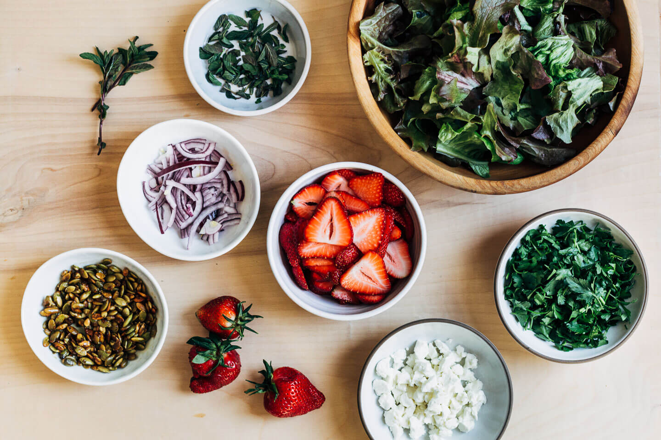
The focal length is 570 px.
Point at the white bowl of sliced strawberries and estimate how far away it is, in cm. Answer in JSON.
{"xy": [347, 240], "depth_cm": 42.7}
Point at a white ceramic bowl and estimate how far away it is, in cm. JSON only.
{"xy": [326, 300], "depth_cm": 44.8}
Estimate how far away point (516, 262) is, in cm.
44.5
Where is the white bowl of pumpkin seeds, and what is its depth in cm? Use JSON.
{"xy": [94, 316], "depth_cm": 45.2}
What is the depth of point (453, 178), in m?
0.401
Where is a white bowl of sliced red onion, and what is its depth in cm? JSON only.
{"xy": [188, 189], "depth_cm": 45.4}
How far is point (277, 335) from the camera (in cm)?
47.3
